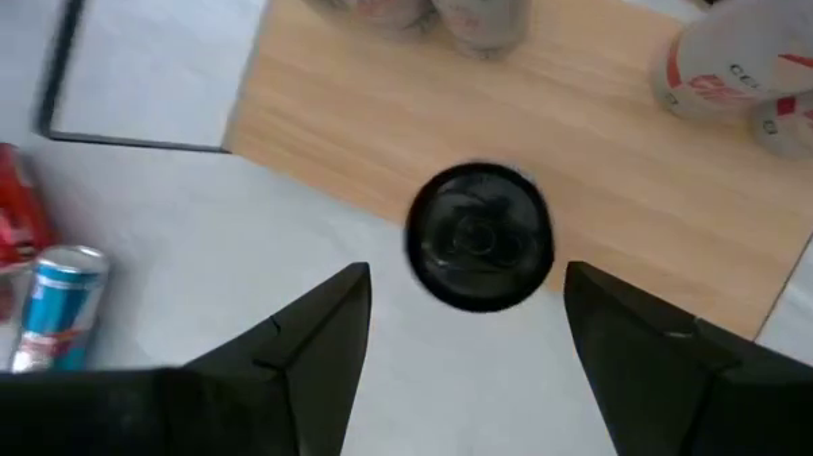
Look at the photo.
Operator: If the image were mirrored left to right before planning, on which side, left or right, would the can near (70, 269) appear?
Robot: Right
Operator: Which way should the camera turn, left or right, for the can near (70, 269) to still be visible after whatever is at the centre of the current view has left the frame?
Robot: Left
